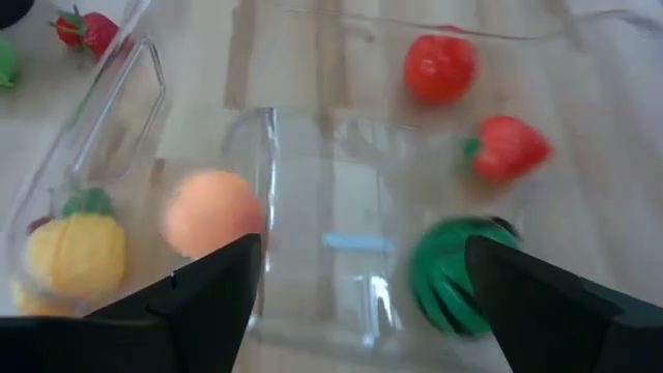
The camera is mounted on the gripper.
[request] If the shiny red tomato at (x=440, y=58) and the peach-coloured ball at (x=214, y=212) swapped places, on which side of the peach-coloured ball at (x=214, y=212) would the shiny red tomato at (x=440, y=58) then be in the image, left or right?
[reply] left
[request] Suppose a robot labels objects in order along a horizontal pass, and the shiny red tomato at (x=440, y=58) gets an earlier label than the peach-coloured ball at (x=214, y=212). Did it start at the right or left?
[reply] right
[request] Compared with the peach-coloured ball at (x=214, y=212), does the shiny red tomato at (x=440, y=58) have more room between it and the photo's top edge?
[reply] no
